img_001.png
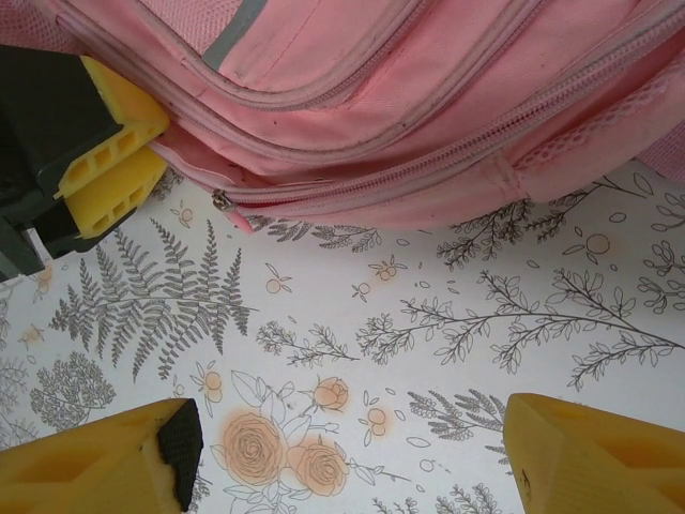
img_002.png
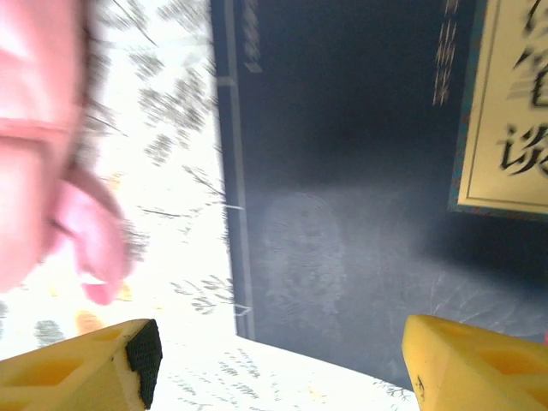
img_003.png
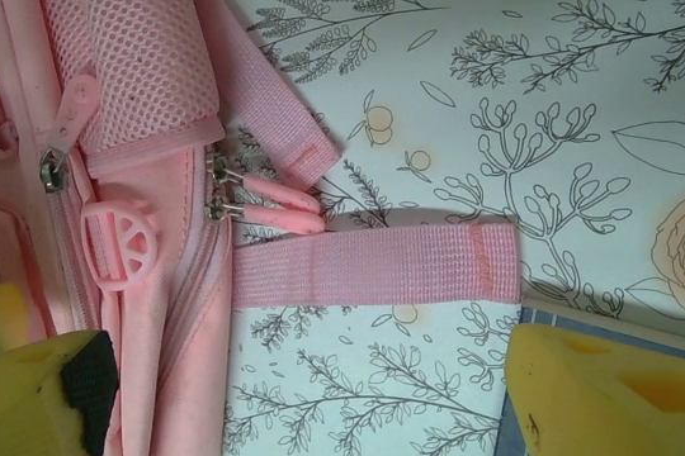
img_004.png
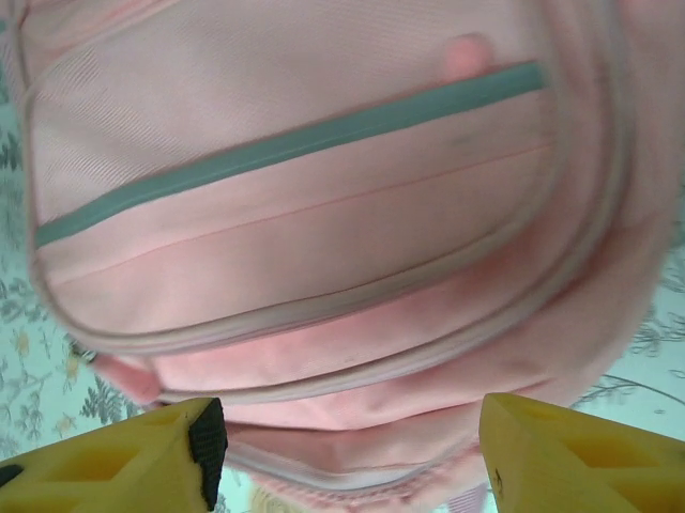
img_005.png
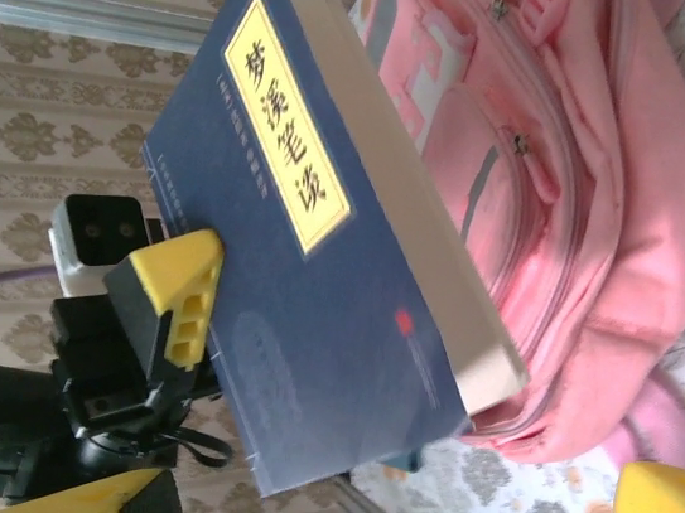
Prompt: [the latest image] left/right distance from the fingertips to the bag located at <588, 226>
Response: Right 3.9 inches

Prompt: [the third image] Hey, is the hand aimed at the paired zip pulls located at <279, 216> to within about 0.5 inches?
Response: No

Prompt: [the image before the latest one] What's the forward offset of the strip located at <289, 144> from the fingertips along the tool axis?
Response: 3.1 inches

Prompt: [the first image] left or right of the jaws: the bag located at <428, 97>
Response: Right

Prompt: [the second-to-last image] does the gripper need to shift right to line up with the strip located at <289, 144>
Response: No

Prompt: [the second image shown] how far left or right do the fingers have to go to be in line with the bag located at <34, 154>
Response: Left 4.1 inches

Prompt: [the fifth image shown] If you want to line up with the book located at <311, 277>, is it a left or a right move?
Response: Left

